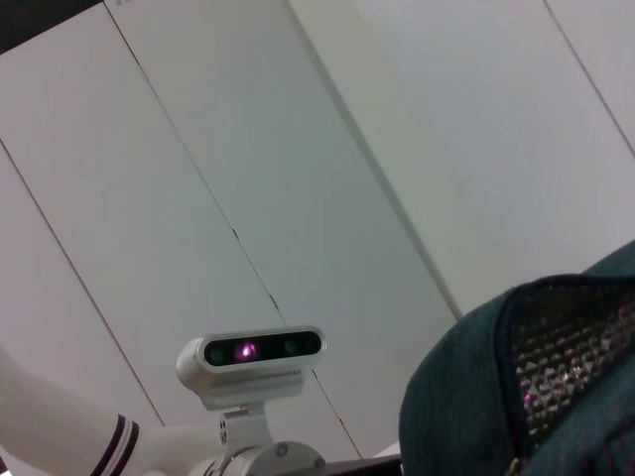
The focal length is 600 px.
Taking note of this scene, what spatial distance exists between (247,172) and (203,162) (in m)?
0.103

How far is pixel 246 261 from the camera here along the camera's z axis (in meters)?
1.391

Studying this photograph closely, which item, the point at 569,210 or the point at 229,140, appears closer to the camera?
the point at 569,210

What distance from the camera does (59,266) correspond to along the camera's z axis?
4.498 ft

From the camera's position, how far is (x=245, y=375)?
34.1cm

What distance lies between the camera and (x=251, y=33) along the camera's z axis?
4.634 ft

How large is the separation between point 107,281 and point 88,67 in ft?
1.617

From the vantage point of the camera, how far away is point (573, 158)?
0.681 meters

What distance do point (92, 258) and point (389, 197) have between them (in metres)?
0.695

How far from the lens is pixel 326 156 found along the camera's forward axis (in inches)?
55.21

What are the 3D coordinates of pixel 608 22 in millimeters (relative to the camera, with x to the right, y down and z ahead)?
(253, -194, 540)

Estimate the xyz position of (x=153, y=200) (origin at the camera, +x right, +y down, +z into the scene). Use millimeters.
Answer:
(-393, -90, 1389)

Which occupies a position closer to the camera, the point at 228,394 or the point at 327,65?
the point at 228,394

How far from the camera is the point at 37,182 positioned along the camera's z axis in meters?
1.377

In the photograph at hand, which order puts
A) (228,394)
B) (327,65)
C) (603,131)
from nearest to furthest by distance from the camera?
1. (228,394)
2. (603,131)
3. (327,65)

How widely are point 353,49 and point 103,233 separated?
0.699 metres

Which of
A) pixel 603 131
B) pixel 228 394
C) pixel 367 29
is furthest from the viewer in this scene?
pixel 367 29

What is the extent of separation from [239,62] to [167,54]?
0.551 feet

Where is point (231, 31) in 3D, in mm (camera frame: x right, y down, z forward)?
(-216, -488, 1412)

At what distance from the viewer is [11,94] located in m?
1.382

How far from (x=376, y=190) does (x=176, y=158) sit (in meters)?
0.471

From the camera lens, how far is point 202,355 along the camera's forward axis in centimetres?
33.1

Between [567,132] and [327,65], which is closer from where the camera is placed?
[567,132]
